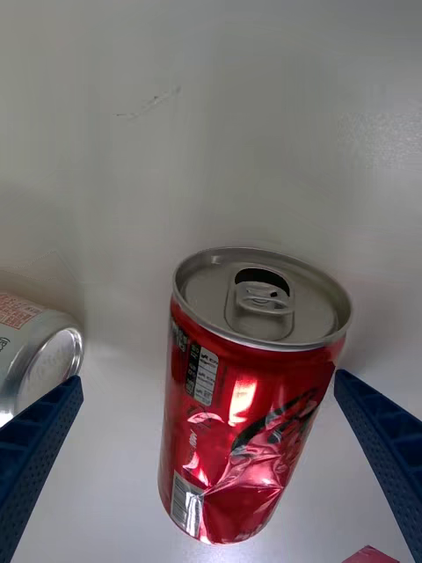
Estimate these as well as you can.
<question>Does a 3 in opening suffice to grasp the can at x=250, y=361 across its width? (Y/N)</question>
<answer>Y</answer>
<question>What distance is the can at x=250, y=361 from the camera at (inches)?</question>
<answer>I'd say 3.3 in.</answer>
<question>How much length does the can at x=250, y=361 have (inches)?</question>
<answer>Around 4.2 in long.</answer>
